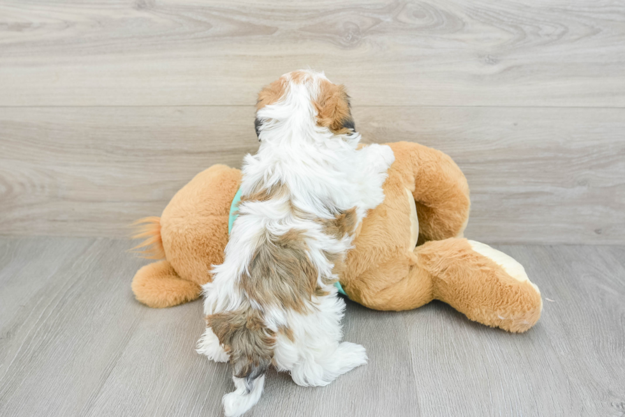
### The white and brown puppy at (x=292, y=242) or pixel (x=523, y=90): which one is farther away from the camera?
pixel (x=523, y=90)

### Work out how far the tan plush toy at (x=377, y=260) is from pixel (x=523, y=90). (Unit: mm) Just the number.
322

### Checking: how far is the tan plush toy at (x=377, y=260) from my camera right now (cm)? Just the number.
65

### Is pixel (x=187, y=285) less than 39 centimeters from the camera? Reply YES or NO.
NO

